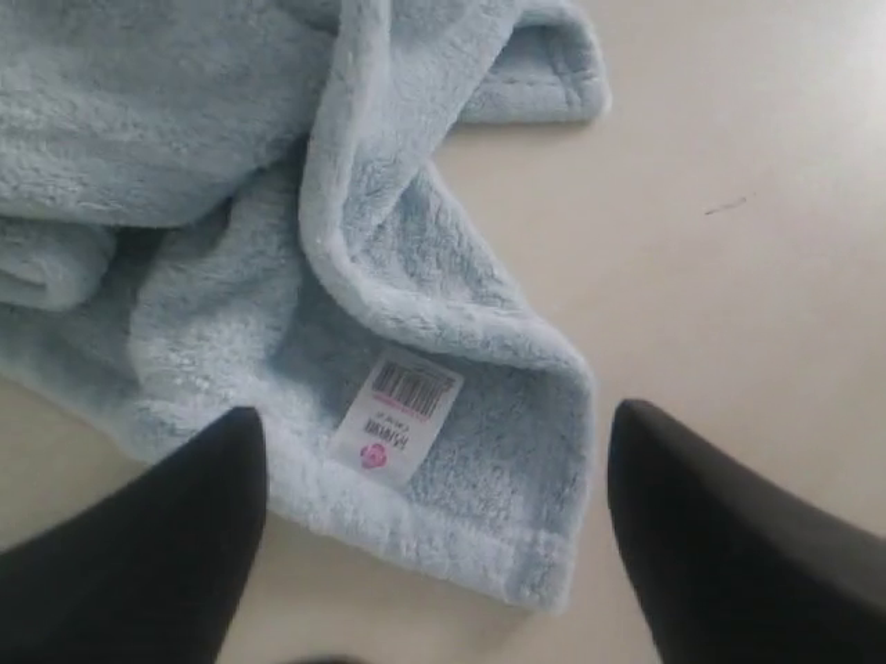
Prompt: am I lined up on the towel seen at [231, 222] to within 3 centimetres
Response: nope

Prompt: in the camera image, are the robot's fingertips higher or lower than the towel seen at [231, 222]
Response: The robot's fingertips are lower in the camera image.

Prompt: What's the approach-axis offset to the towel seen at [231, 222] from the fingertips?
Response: Around 10.5 centimetres forward.

